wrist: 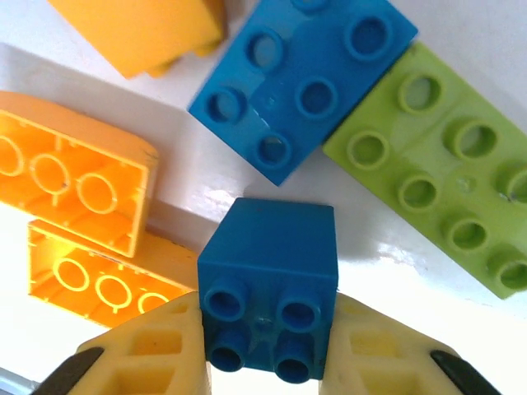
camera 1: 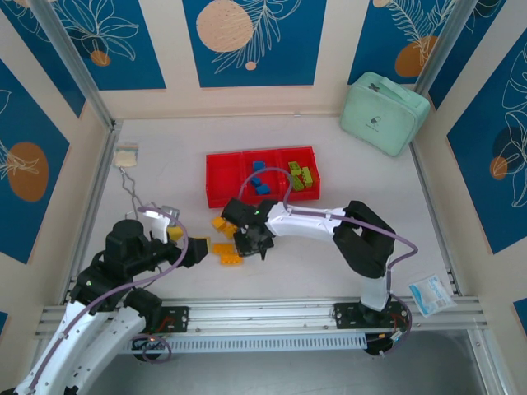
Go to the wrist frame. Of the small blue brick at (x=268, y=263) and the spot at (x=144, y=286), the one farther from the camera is the spot at (x=144, y=286).
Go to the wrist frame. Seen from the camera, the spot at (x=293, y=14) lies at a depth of 7 cm.
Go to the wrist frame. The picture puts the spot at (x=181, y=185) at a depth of 11 cm.
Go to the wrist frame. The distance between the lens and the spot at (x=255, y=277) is 7 cm.
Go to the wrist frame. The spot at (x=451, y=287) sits 11 cm from the camera.
